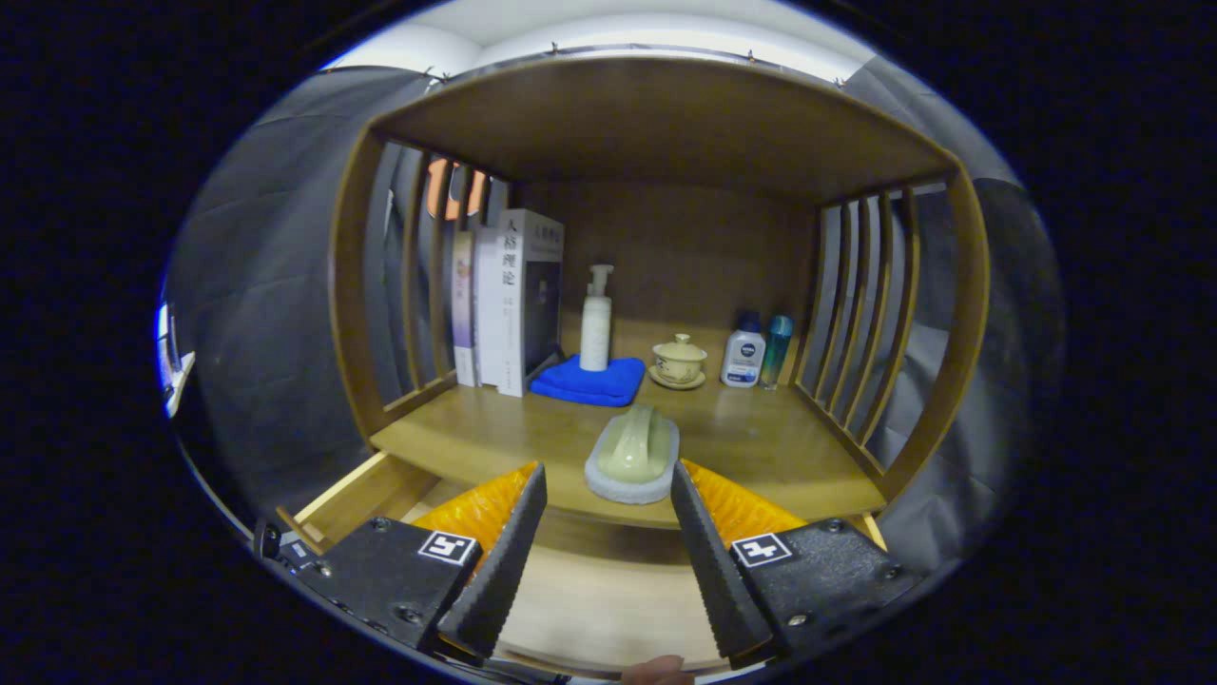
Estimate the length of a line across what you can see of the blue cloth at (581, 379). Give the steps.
Physical size: about 14.1 cm
Endpoints: (537, 376), (639, 383)
Apparent size = sqrt((639 - 537)^2 + (383 - 376)^2) = 102 px
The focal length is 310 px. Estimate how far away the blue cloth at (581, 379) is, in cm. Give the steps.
Distance from the camera = focal length * physical size / apparent size = 310 * 14.1 / 102 = 42.9 cm
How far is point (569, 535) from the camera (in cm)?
27.4
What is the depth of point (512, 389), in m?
0.384
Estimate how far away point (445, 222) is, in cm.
33.3
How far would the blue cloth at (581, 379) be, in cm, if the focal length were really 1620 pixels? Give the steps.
Distance from the camera = focal length * physical size / apparent size = 1620 * 14.1 / 102 = 223.9 cm
